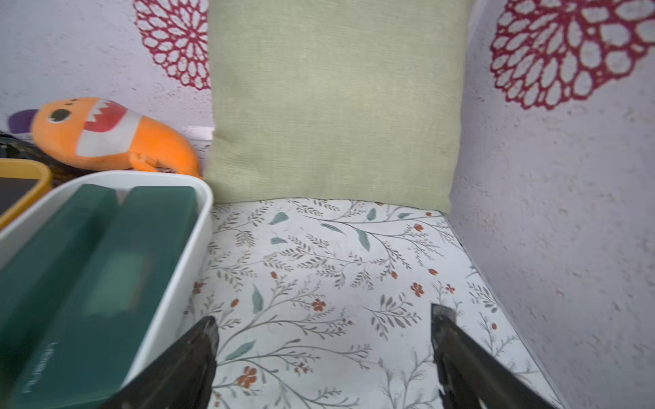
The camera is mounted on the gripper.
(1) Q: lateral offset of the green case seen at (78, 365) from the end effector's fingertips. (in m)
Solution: left 0.171
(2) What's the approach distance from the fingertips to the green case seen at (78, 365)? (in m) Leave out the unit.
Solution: 0.030
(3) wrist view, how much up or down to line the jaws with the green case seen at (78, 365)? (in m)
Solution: down 0.078
